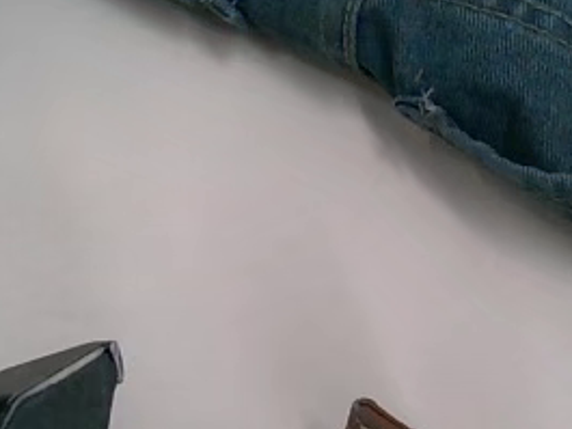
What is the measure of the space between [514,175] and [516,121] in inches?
0.62

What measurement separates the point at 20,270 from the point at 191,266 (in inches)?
1.57

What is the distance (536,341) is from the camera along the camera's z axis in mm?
188

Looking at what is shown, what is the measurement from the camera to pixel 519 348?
0.19 m

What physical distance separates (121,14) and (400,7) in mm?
83

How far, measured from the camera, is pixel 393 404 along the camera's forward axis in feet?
0.59

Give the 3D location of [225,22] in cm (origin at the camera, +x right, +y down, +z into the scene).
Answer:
(-1.7, -5.6, 25.2)

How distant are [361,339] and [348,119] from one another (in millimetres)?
68

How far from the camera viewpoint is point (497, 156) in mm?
205

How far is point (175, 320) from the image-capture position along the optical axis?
193 mm

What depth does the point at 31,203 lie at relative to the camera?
0.707 feet

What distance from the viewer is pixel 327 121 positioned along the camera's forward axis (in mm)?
230

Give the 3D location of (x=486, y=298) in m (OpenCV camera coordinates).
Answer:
(0.048, 0.020, 0.196)

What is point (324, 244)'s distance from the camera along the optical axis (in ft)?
0.68

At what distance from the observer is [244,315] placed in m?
0.19

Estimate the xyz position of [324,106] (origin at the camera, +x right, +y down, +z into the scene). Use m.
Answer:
(0.011, -0.029, 0.233)

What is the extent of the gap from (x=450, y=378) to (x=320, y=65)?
102mm
